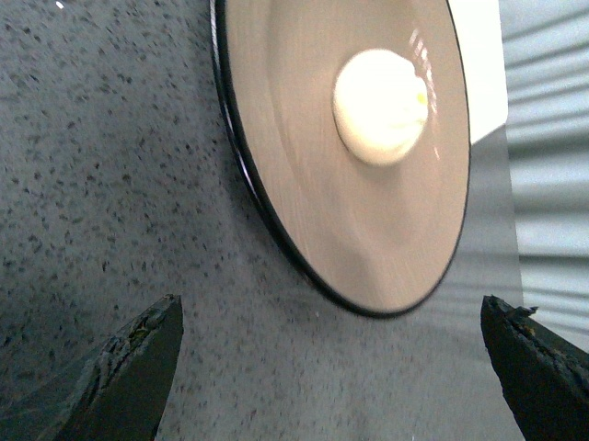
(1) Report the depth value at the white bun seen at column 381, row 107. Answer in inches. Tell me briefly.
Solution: I'd estimate 6.7 inches.
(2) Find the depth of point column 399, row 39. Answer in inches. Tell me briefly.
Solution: 9.2 inches from the camera.
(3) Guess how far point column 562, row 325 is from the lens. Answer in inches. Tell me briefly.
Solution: I'd estimate 23.9 inches.
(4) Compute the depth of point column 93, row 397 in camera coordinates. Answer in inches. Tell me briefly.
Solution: 2.5 inches or so.
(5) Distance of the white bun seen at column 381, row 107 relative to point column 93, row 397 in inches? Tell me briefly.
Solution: They're about 6.2 inches apart.
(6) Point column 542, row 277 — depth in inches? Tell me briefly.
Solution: The depth is 23.9 inches.
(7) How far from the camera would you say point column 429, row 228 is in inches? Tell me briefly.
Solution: Its depth is about 9.1 inches.
